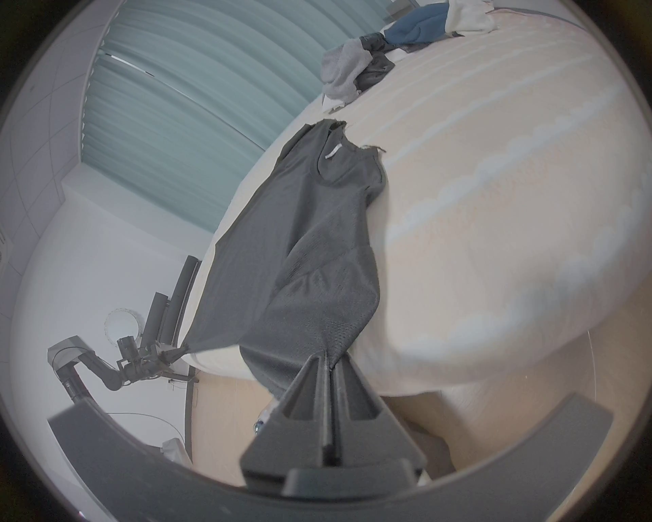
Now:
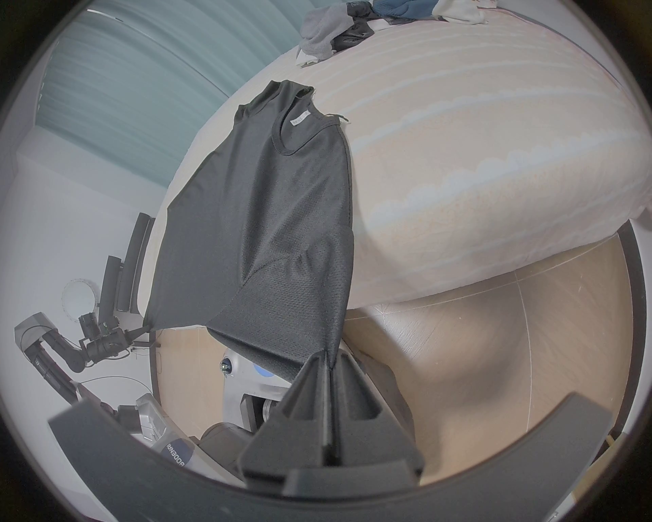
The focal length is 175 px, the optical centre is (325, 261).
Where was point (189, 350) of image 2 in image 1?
[227, 391]
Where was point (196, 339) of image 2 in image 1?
[235, 382]
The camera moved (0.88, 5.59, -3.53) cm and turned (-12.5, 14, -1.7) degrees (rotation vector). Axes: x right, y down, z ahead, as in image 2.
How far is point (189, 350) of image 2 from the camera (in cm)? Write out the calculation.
Match in image 1: (227, 391)
Lens distortion: too large to triangulate
Depth: about 102.1 cm
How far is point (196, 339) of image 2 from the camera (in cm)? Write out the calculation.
Match in image 1: (235, 382)
Lens distortion: too large to triangulate
Depth: about 99.9 cm
